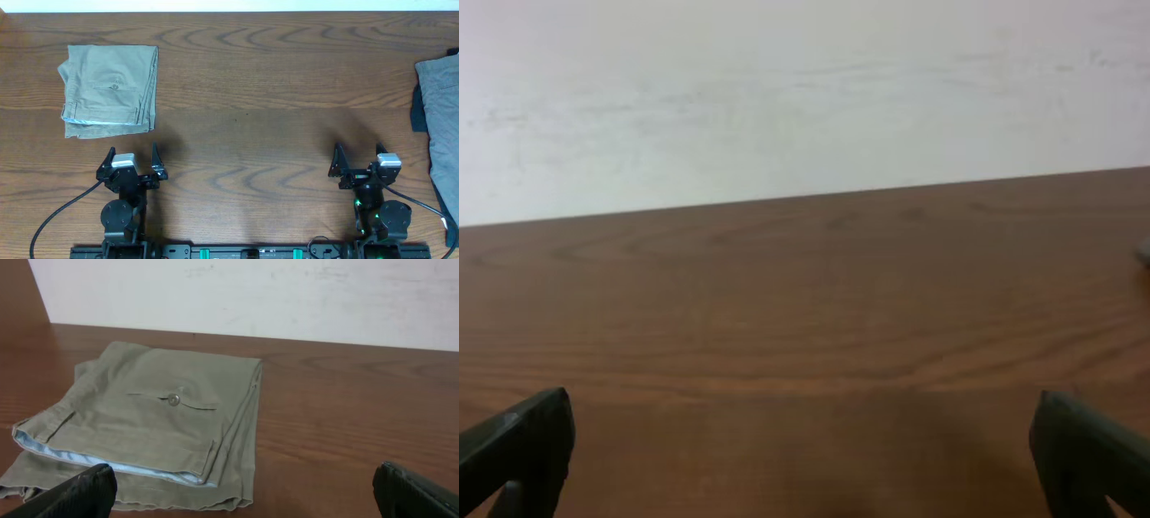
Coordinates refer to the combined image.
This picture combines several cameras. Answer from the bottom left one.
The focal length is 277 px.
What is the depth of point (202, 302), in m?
0.579
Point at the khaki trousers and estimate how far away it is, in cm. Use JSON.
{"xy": [155, 418], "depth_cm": 33.2}
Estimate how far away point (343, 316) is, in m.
0.564
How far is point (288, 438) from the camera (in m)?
0.348
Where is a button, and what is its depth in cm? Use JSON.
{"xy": [173, 400], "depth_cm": 36.7}
